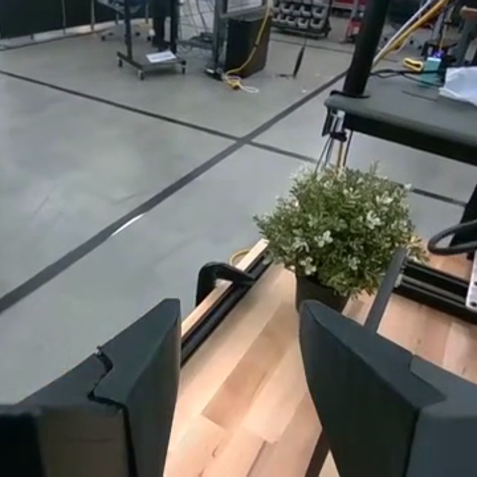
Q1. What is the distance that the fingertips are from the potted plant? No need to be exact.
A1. 388 millimeters.

